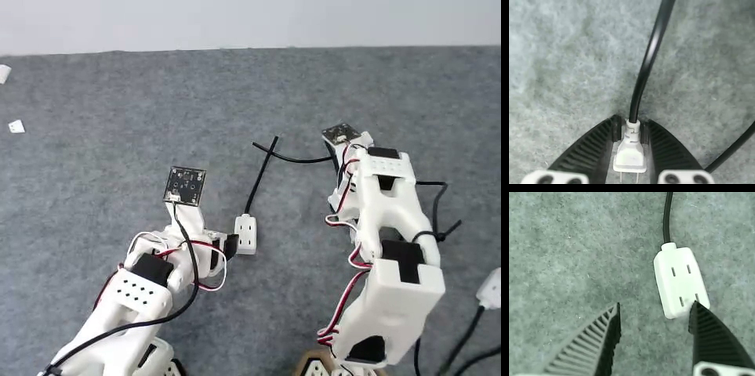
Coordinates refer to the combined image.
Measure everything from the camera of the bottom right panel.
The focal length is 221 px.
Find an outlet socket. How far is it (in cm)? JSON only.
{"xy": [680, 281], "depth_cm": 15.8}
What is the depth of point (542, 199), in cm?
17.4
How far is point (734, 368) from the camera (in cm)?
7.7
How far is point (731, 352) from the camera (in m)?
0.09
